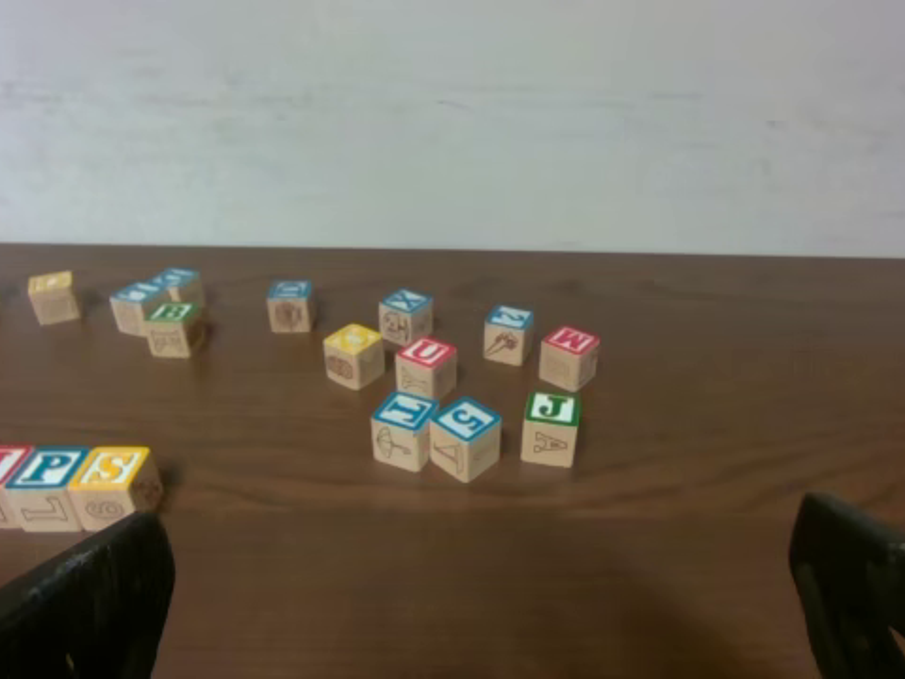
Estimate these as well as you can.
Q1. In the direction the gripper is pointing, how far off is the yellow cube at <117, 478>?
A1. 16.9 centimeters.

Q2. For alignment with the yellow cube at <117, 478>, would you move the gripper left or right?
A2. Left.

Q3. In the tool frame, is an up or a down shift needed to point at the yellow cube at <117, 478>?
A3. Down.

